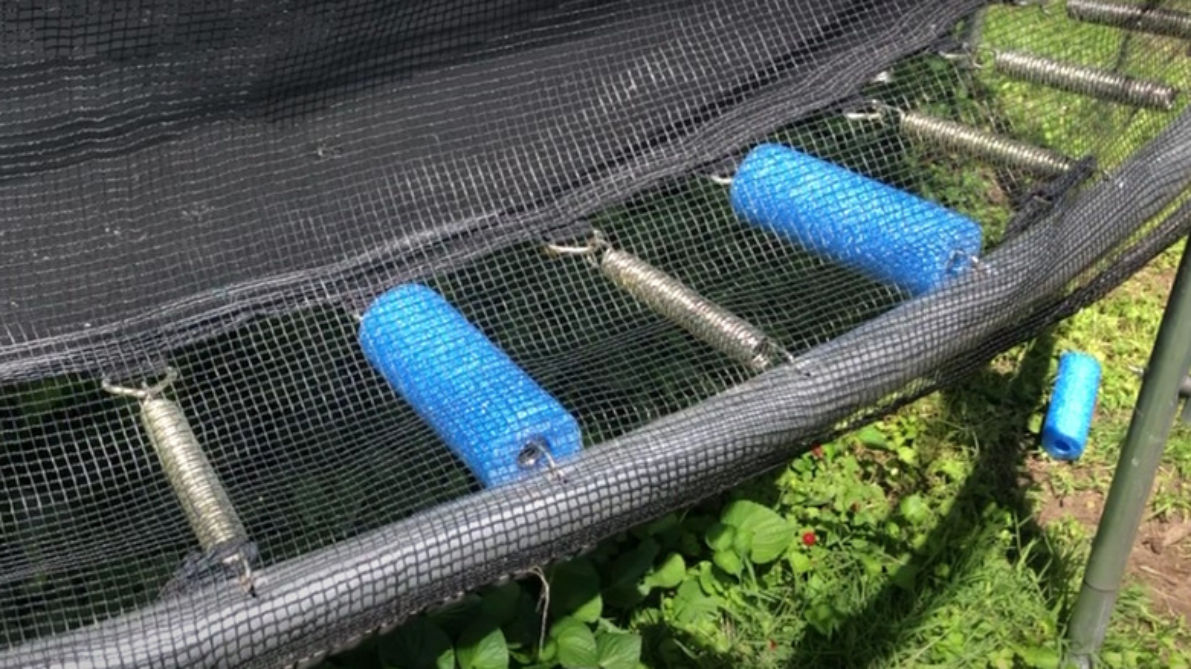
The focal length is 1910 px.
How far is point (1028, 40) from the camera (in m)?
1.288
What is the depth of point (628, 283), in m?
1.116
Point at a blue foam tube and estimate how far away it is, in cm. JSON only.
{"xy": [854, 220], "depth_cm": 110.0}
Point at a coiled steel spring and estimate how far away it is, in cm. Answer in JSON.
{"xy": [681, 306], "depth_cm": 106.7}
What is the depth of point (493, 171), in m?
1.208
